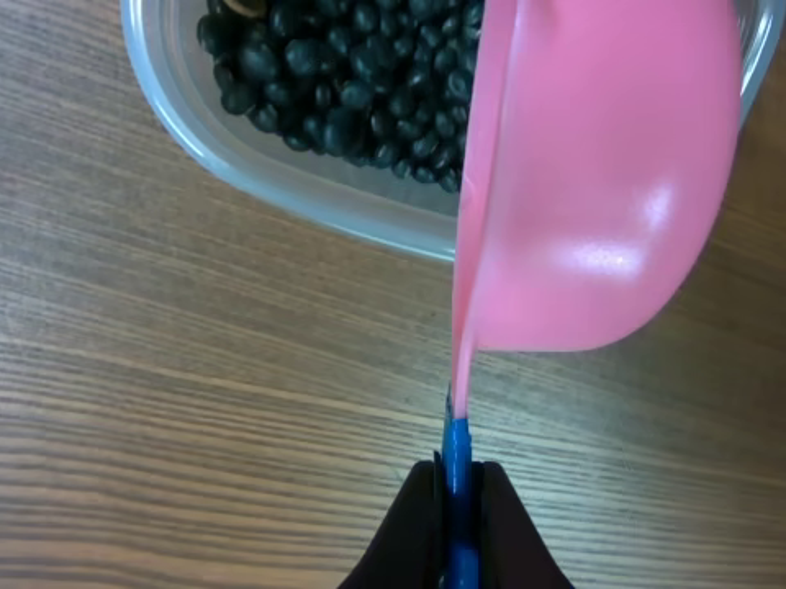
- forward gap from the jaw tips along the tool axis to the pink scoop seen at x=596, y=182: 0.013 meters
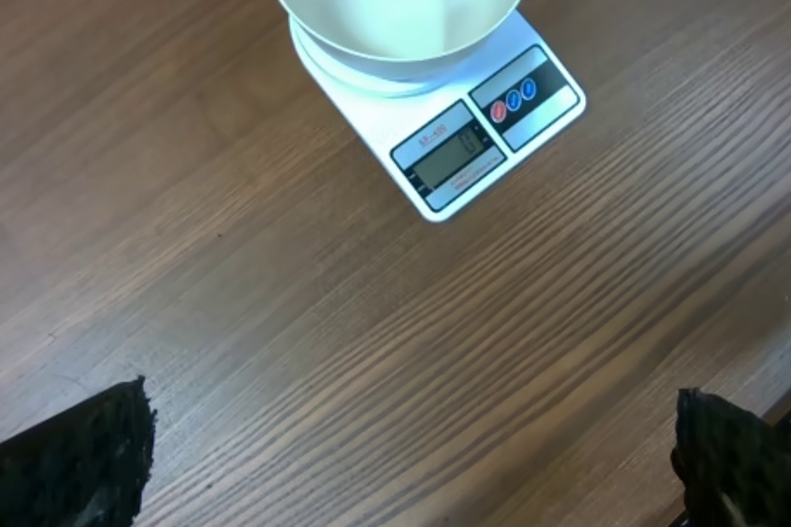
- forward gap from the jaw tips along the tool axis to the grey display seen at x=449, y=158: 0.307 meters
